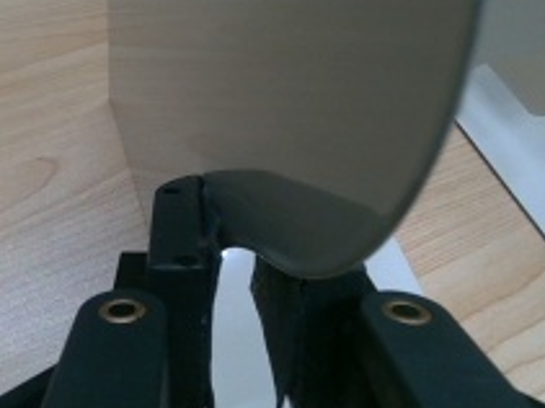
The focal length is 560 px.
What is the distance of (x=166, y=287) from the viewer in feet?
0.258

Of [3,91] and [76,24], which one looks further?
[76,24]

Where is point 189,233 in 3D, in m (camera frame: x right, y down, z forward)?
(-0.013, 0.005, 0.088)

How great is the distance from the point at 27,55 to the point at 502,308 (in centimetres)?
20.3

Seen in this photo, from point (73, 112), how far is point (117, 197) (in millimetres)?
42

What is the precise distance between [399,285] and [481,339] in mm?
31

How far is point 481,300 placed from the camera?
20.8 centimetres

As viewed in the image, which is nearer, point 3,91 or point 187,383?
point 187,383

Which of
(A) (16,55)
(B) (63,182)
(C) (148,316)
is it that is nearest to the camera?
(C) (148,316)

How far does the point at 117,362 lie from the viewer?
6.1 centimetres

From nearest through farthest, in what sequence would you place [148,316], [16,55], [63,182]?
[148,316] → [63,182] → [16,55]

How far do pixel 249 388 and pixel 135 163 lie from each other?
0.272ft

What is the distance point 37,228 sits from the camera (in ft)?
0.589

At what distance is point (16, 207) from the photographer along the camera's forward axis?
18.1 cm

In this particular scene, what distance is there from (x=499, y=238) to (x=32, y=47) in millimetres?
198

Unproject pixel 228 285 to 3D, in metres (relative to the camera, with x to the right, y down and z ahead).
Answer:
(-0.015, 0.027, 0.186)

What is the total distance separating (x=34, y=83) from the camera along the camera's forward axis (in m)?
0.210

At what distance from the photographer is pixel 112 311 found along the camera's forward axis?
0.072 meters

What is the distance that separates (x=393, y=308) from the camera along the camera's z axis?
7.9 centimetres

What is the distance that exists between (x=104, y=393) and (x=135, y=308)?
0.054 feet

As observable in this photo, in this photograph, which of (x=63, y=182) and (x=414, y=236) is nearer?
(x=63, y=182)

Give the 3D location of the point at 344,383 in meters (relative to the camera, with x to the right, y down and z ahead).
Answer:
(0.010, 0.026, 0.084)

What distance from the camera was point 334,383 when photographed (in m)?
0.085
